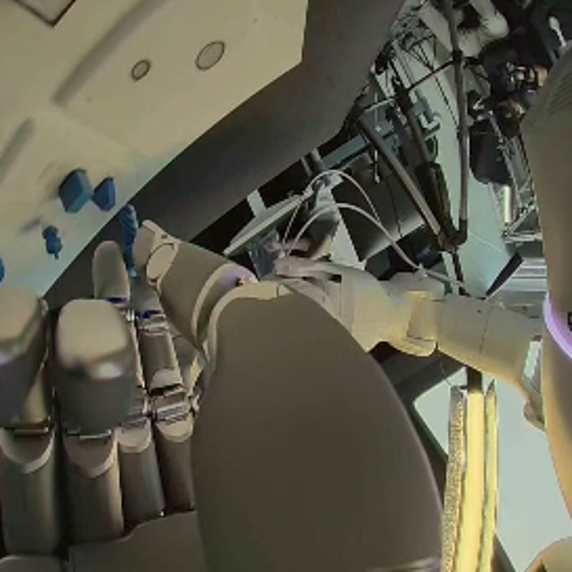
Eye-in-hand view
Input: I'm wondering how far the spot at 124,74 is from the spot at 42,147. Give it in meters.
Output: 0.060
Input: How far would I have to move to get from the spot at 80,235 to the spot at 45,229 in a straight line? Give it in meters.
Output: 0.074
Input: The spot at 55,170 closer than 0.27 metres to the lens? (yes/no)
Output: Yes
Input: what depth is the spot at 45,229 at
Give it in meters.
Output: 0.170
Input: The spot at 124,74 — depth? Give it in meters.
Output: 0.126
Input: How much farther away does the spot at 394,321 sit than the spot at 57,204? Give it in meters.
Output: 0.270
Input: Looking at this photo, what's the depth of the spot at 42,147? Give it in meters.
Output: 0.119
Input: Tell me the distance from the viewpoint to the spot at 80,235. Give it in meters.
Output: 0.241
